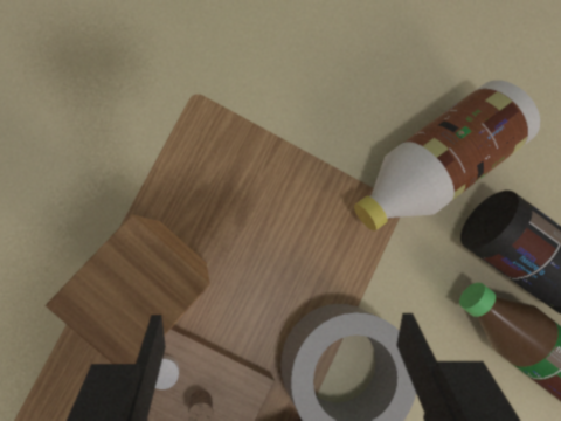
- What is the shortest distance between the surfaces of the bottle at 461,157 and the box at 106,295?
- around 6 in
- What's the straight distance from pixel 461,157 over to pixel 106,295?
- around 12 in
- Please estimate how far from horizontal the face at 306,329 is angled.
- around 89°
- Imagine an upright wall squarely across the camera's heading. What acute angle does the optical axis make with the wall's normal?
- around 79°
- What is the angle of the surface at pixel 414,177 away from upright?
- around 54°
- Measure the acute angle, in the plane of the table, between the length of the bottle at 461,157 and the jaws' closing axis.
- around 35°
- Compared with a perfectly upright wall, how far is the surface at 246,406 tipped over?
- around 90°
